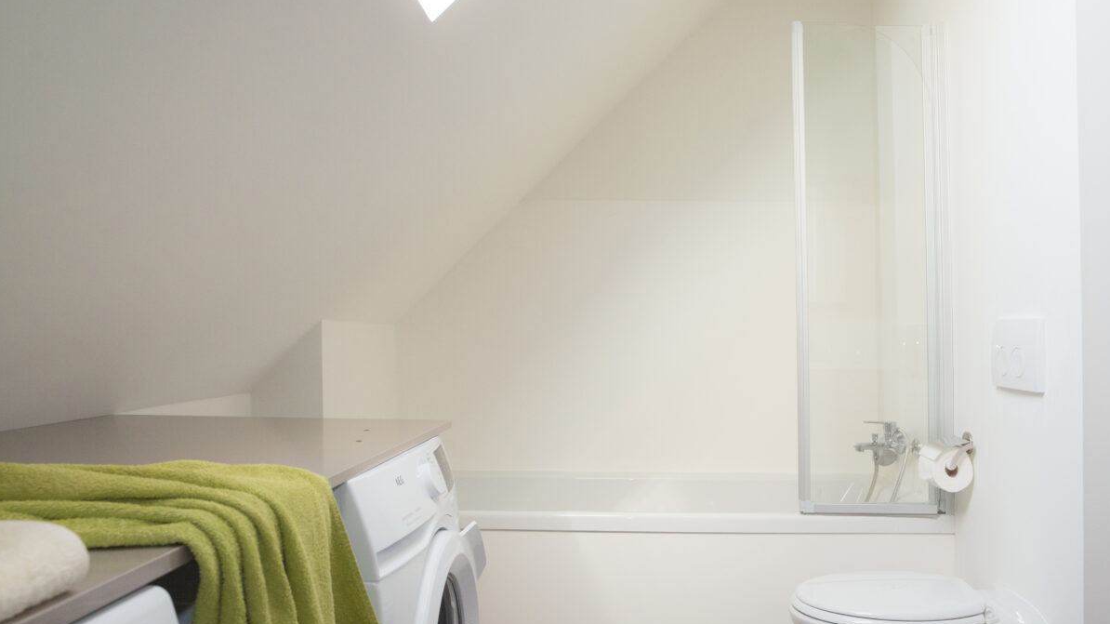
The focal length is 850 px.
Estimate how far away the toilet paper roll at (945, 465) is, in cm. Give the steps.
Endpoints: (918, 467), (973, 467)
True size ≈ 15.0 cm
Size in pixels = 973 - 918 = 55 px
Distance from the camera = focal length × true size / size in pixels = 850 × 15.0 / 55 = 231.8 cm
